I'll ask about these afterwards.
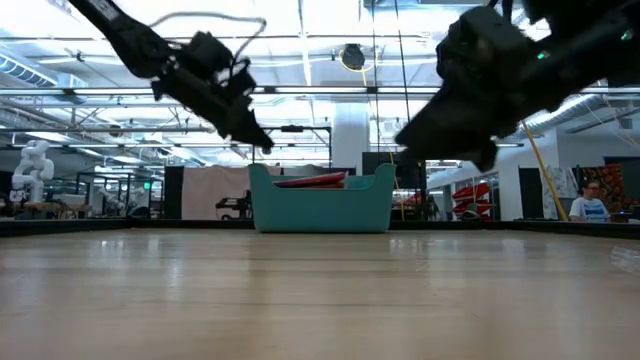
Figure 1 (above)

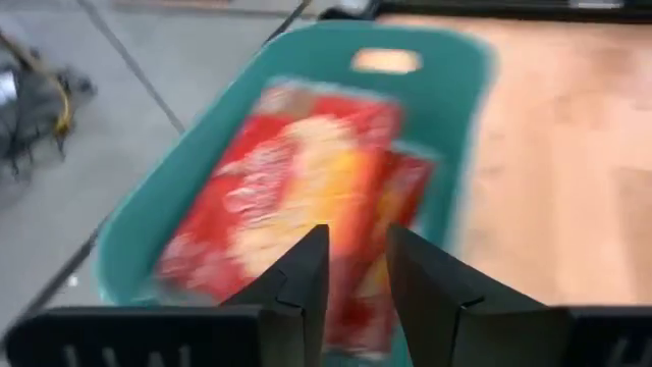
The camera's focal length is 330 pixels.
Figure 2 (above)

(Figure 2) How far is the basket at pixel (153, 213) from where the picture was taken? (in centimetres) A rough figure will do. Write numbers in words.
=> Twenty centimetres
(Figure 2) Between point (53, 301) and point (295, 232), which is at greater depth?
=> Point (53, 301)
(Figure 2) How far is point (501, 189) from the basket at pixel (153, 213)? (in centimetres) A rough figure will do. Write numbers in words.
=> Twenty-nine centimetres
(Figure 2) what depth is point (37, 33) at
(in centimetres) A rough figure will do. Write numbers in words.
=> Two hundred ninety-two centimetres
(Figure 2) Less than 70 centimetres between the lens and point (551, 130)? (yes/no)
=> Yes
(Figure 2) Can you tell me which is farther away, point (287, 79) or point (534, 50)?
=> Point (534, 50)
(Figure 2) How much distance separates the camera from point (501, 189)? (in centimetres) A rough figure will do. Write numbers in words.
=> Thirty-one centimetres
